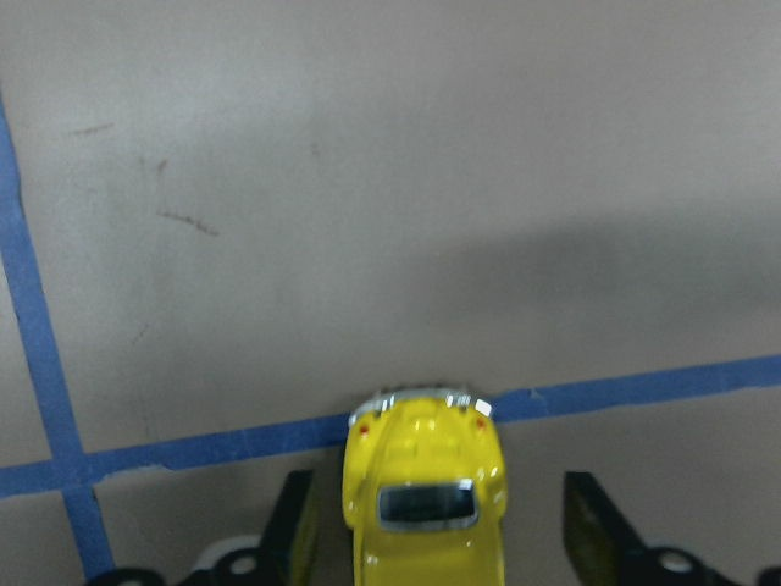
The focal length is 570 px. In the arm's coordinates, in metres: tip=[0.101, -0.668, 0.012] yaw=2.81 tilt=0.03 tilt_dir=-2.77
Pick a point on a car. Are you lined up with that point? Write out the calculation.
Car: pixel (424, 479)
Spot straight below the gripper: (437, 498)
Error right in the image ~ -0.004 m
Error up in the image ~ 0.011 m
Image right, in the arm's axes = (cos(yaw), sin(yaw)) = (cos(2.81), sin(2.81)) = (-0.946, 0.326)
Image up, in the arm's axes = (-sin(yaw), cos(yaw)) = (-0.326, -0.946)
Move = error right * image right + error up * image up = -0.004 * (-0.946, 0.326) + 0.011 * (-0.326, -0.946) = (0.000, -0.012) m
Target = tip + move = (0.101, -0.668) + (0.000, -0.012) = (0.101, -0.680) m
Length of the move = sqrt(0.000**2 + (-0.012)**2) = 0.012 m
Lined up (within 0.02 m)? 0.012 < 0.02, so yes
